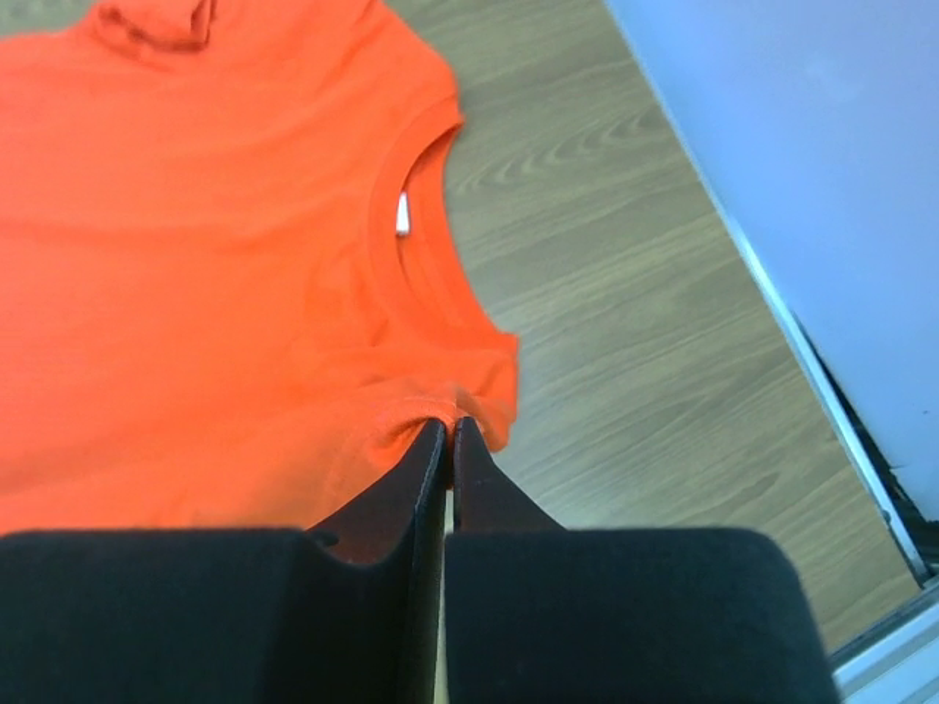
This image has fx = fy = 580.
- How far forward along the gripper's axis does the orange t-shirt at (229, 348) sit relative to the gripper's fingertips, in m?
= 0.163
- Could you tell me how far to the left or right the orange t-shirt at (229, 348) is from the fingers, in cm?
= left by 15.1
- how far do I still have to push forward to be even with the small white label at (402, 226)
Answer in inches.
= 9.9
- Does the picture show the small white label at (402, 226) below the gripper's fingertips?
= no
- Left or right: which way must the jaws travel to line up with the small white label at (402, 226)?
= left
